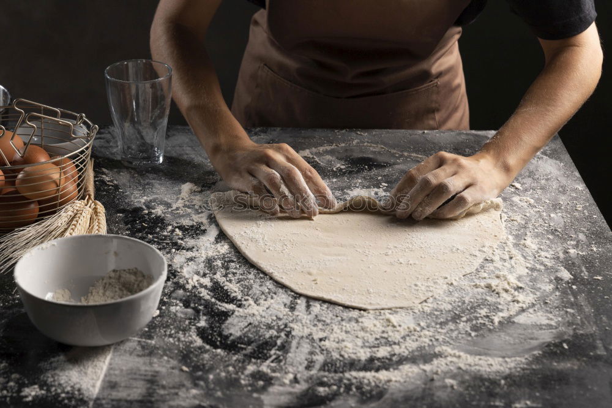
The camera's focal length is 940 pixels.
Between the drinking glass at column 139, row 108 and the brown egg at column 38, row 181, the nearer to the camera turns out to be the brown egg.
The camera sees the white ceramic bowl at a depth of 101.5 centimetres.
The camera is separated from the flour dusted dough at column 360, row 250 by 113.3 centimetres.
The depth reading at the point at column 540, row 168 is 133.7 centimetres.
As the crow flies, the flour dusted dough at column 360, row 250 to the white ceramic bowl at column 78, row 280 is 33.3 centimetres.
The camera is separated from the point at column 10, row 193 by 109.1 centimetres.
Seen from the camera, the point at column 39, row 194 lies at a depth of 109.0 centimetres.
